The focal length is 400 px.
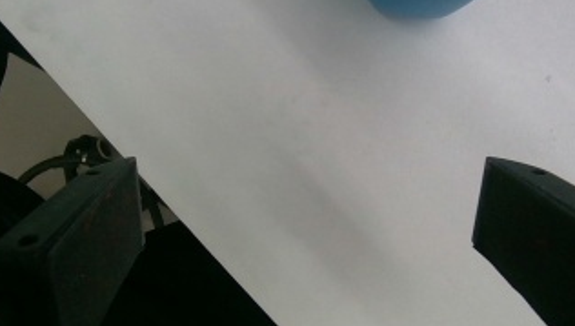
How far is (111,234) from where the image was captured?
0.08 metres

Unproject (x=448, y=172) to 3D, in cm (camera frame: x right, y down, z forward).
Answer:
(7.2, 0.4, 18.1)

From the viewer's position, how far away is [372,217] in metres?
0.18

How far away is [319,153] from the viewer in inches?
7.10

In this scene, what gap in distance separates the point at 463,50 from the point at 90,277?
170mm

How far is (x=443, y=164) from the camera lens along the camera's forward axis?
18.0 cm

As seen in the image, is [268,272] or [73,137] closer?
[268,272]

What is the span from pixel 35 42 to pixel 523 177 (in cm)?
19.9

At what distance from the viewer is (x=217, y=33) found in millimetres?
176

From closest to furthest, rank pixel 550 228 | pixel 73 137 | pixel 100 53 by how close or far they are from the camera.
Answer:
pixel 550 228 < pixel 100 53 < pixel 73 137

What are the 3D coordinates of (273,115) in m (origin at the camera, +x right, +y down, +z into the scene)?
(-0.006, -0.021, 0.179)

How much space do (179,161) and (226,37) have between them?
60 mm

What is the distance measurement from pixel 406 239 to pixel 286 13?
0.379 ft

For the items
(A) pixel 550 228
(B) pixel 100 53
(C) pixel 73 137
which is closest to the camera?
(A) pixel 550 228

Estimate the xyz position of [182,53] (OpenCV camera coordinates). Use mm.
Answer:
(-48, -50, 177)

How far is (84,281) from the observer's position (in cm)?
7.0

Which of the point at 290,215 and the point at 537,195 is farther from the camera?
the point at 290,215

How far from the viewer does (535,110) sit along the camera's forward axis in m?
0.18

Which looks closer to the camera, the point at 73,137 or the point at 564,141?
the point at 564,141

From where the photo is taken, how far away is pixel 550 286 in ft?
0.26

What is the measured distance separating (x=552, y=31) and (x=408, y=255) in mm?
117

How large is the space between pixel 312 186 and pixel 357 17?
0.257 feet

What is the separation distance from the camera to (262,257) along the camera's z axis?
18.4 cm
